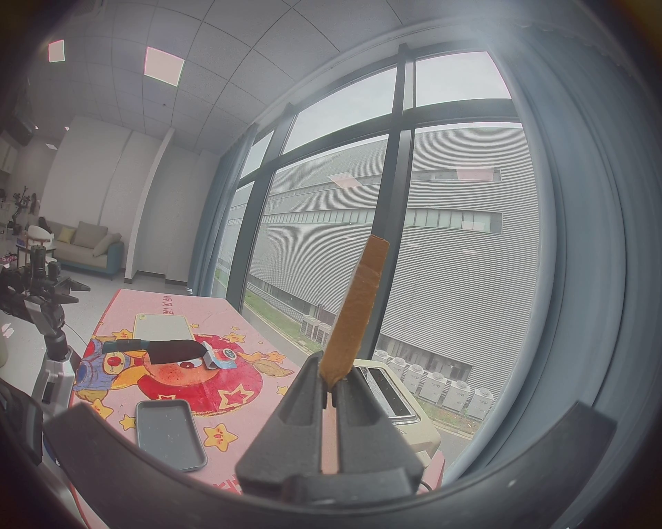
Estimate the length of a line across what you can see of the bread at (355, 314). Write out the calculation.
Actual size ≈ 1.3 cm
Edge pixels: (340, 309), (369, 319)
Size in pixels = √((369 - 340)² + (319 - 309)²) = 31 px
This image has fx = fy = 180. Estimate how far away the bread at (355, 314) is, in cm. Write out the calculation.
Depth = focal length · actual size / size in pixels = 180 · 1.3 / 31 = 7.5 cm
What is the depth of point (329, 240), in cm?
102.7
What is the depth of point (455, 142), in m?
0.632
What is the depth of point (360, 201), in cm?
92.2
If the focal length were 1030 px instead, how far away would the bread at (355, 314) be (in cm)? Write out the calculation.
Depth = focal length · actual size / size in pixels = 1030 · 1.3 / 31 = 43.2 cm
